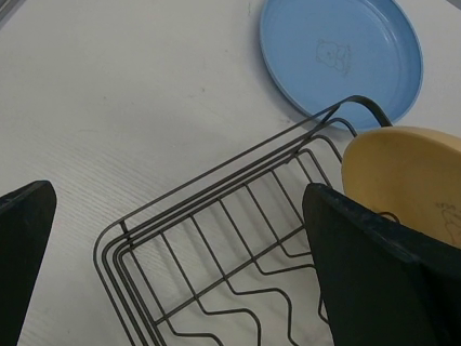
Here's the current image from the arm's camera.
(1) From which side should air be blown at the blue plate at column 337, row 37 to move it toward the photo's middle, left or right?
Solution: right
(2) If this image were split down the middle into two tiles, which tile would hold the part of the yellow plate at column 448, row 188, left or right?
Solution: right
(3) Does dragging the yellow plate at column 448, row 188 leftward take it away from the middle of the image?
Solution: no
